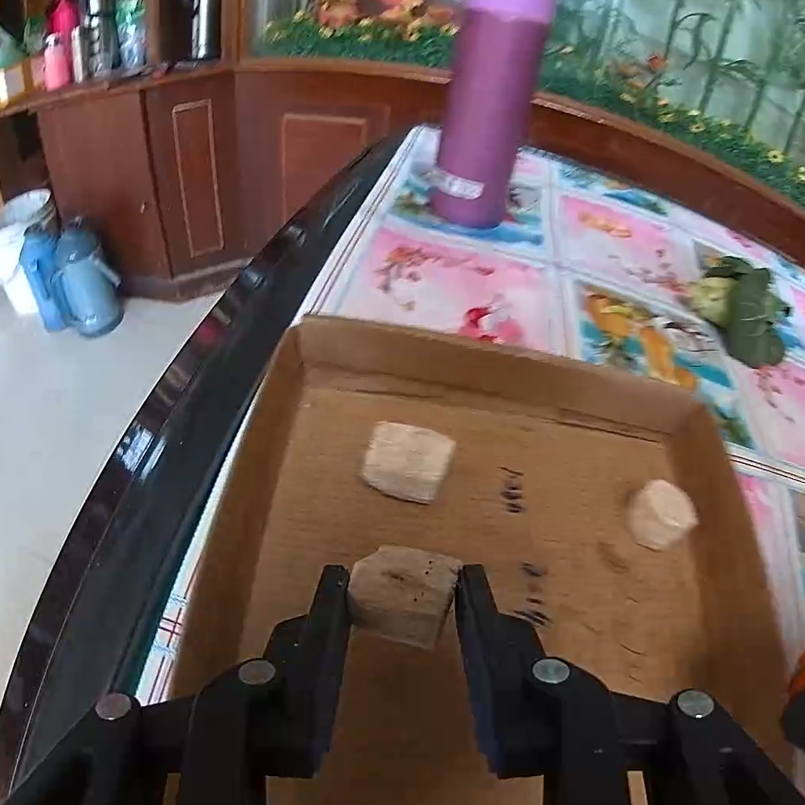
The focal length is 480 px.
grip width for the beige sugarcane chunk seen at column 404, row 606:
2.4 cm
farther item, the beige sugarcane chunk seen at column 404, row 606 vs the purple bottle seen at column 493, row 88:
the purple bottle
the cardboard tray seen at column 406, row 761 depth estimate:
13.4 cm
